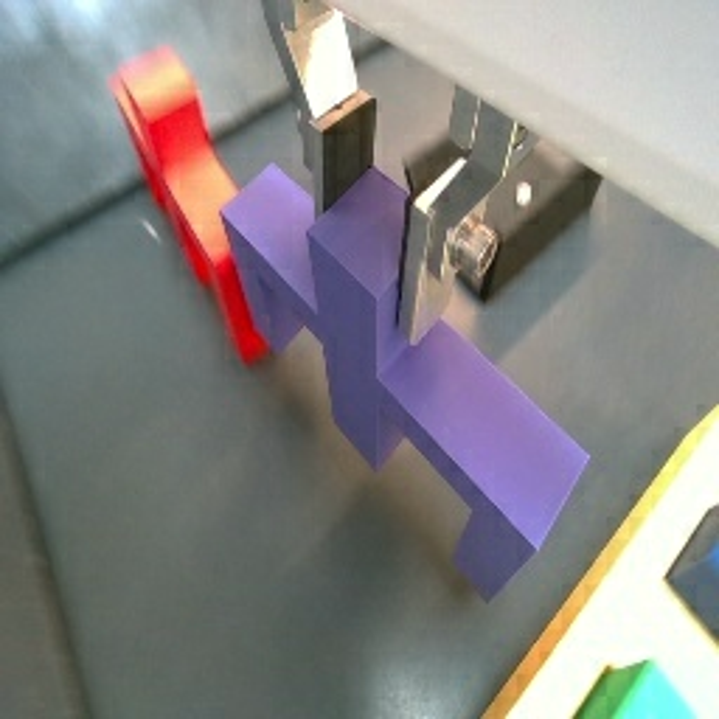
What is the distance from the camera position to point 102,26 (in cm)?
32.7

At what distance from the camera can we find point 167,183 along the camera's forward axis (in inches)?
9.84

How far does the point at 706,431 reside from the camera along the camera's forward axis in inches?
7.85

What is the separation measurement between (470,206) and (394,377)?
2.42 inches

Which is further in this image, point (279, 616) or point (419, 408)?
point (279, 616)

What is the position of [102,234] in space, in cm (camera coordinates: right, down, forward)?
(-18.7, -7.2, 32.9)

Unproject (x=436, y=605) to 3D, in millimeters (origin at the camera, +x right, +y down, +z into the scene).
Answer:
(42, 90, 216)

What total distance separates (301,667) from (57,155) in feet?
1.042

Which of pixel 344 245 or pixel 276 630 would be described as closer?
pixel 344 245

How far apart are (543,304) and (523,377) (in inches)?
1.91

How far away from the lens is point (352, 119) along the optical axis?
13.7 centimetres

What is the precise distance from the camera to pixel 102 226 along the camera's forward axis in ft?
1.093

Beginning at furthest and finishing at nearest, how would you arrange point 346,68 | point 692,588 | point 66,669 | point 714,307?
1. point 714,307
2. point 66,669
3. point 692,588
4. point 346,68

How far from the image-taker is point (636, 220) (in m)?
0.326

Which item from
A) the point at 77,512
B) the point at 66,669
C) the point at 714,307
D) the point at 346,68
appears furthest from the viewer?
the point at 714,307

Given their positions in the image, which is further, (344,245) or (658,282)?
(658,282)

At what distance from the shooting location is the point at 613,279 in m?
0.302

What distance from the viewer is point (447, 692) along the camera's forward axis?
0.200 m

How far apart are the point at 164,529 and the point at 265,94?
0.287 meters

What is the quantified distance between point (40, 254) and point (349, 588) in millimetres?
289

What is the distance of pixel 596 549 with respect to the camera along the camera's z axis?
226mm

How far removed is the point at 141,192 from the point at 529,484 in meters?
0.332

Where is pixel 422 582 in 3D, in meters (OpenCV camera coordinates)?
(0.036, 0.083, 0.221)
